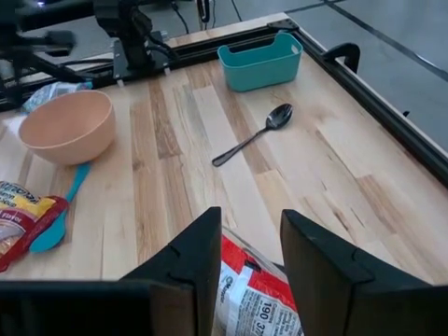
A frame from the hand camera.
<question>For grasp planning: is the width of the orange bowl located at (67, 131) less than 10 inches? (Y/N)</question>
<answer>Y</answer>
<question>With respect to the image's vertical axis, is the orange bowl located at (67, 131) displaced down or up from the red ramen packet located at (7, 216)?</question>
<answer>Up</answer>
<question>Which side of the image should the red ramen packet located at (7, 216) move toward to become horizontally centred?</question>
<answer>Right</answer>
<question>The camera is staying still. Which way should the orange bowl located at (67, 131) move so it's centred from side to side in the photo?</question>
<answer>Right</answer>
